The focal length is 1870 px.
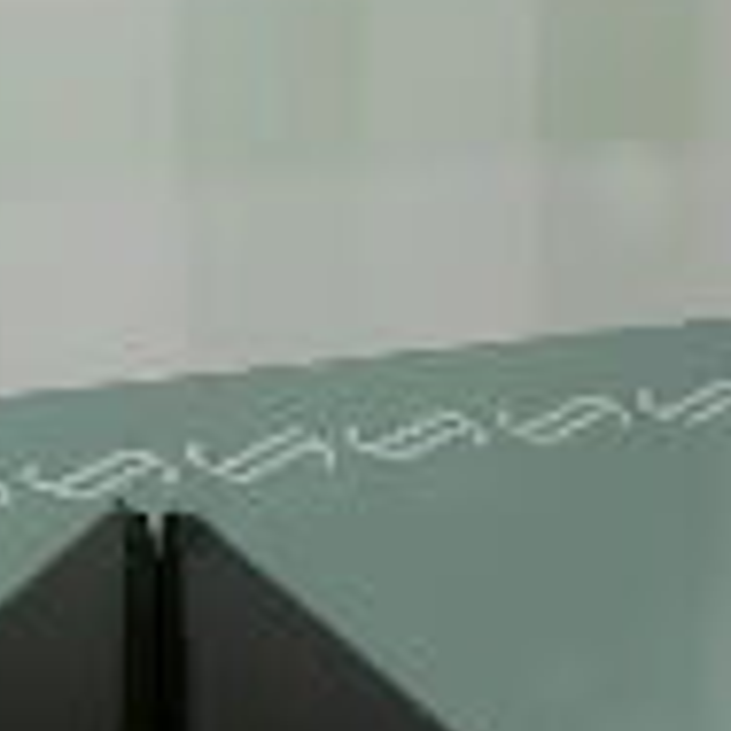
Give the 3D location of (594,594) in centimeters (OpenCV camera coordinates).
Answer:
(5.0, 5.1, 42.3)

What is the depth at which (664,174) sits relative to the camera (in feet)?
1.35

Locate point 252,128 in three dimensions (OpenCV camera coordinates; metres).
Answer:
(-0.023, -0.048, 0.374)

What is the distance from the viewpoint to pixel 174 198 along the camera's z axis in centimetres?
37.1

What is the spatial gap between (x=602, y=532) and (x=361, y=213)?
0.09 m

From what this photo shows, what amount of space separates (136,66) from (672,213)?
0.12m

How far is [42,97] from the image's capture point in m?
0.36

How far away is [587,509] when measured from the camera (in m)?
0.42

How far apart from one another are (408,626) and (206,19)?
0.14m

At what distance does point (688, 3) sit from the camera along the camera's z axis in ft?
1.33

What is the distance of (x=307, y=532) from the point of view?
1.292ft

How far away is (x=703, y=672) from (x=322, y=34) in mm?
172

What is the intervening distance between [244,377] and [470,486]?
5.8 cm

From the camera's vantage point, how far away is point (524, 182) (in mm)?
400

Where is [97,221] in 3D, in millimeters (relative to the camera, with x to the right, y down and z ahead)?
(-53, -28, 366)

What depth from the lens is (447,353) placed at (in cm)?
39.9

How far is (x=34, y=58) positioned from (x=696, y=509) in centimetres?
18.0

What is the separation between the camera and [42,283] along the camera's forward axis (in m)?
0.36
